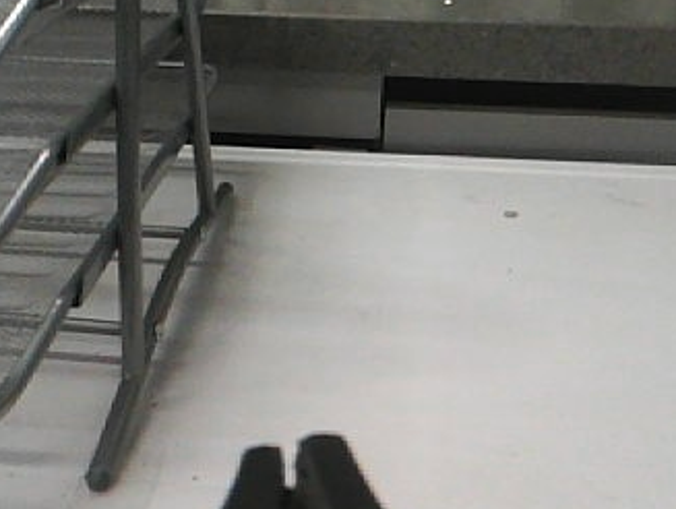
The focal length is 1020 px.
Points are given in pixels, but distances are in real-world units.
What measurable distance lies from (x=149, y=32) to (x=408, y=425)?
217mm

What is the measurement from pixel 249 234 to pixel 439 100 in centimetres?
17.8

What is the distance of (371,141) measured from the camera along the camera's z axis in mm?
691

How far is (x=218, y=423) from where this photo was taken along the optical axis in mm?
425

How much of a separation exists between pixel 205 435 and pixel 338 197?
243 mm

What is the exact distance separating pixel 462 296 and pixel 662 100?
23.6 cm

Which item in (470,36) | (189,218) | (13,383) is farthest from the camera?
(470,36)

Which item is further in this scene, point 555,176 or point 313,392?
point 555,176

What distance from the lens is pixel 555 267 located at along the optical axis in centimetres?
55.3

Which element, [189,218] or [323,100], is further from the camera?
[323,100]

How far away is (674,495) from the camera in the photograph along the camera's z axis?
39.3 cm

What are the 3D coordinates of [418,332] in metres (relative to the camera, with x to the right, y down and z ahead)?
(0.039, 0.037, 0.494)

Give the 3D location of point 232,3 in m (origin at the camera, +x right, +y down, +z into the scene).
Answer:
(-0.070, -0.167, 0.672)

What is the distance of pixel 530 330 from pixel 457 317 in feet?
0.12

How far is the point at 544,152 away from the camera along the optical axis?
26.88 inches

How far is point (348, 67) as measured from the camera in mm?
657

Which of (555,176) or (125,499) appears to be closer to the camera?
(125,499)

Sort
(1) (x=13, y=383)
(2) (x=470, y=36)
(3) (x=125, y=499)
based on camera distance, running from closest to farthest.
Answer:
(1) (x=13, y=383), (3) (x=125, y=499), (2) (x=470, y=36)

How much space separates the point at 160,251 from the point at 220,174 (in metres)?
0.13

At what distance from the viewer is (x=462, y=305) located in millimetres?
516

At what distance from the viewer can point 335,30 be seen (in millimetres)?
646

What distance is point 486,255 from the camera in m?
0.56

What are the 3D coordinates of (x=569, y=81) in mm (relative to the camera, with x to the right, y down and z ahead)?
(145, -109, 648)
